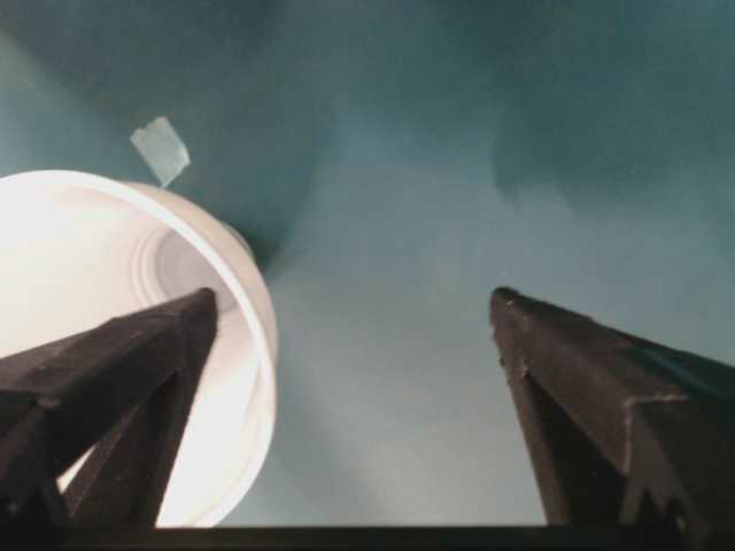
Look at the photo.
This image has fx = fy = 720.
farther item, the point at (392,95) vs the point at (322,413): the point at (322,413)
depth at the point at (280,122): 194 millimetres
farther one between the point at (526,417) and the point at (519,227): the point at (519,227)
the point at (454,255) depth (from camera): 202 millimetres
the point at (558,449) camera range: 102 millimetres
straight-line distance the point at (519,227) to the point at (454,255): 19 millimetres
